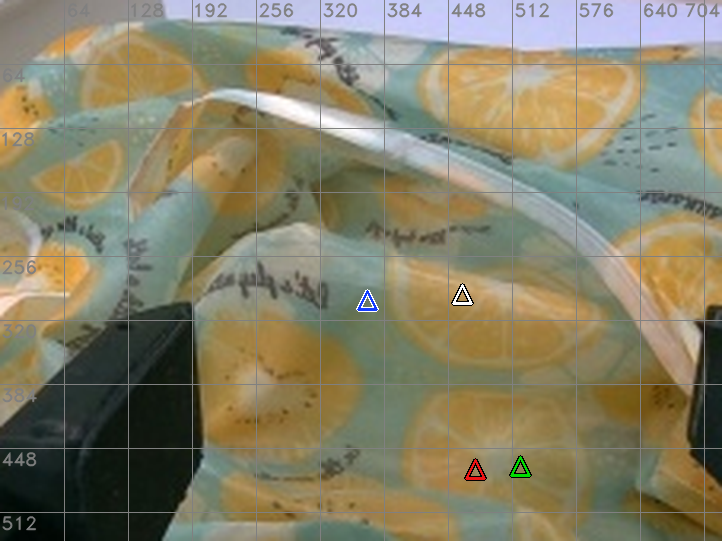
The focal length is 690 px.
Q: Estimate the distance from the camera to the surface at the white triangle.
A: Around 0.155 m.
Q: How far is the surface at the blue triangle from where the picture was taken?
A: Around 0.157 m.
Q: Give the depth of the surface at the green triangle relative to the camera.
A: Around 0.177 m.
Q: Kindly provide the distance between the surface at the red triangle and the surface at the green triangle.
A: Around 0.012 m.
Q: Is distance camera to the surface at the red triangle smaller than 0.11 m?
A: No.
